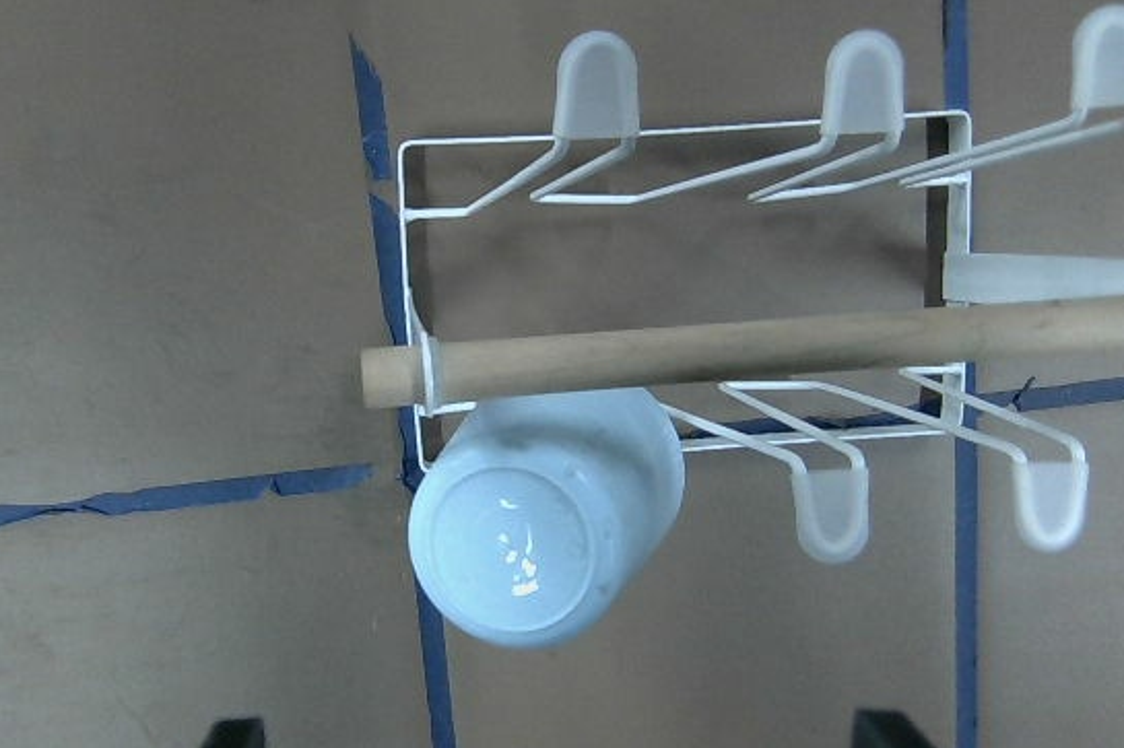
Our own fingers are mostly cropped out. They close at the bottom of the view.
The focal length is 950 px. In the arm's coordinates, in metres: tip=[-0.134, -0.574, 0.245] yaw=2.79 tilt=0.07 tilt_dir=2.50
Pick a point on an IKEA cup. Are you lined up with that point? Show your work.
IKEA cup: at (549, 495)
Spot straight below the gripper: (517, 615)
Error right in the picture ≈ 0.008 m
Error up in the picture ≈ 0.027 m
Picture right, in the arm's axes = (cos(yaw), sin(yaw)) = (cos(2.79), sin(2.79)) = (-0.939, 0.344)
Picture up, in the arm's axes = (-sin(yaw), cos(yaw)) = (-0.344, -0.939)
Move = error right * picture right + error up * picture up = 0.008 * (-0.939, 0.344) + 0.027 * (-0.344, -0.939) = (-0.017, -0.023) m
New position = tip + move = (-0.134, -0.574) + (-0.017, -0.023) = (-0.151, -0.597) m
Distance to move = sqrt((-0.017)^2 + (-0.023)^2) = 0.029 m
Lined up (within 0.02 m)? 0.029 >= 0.02, so no
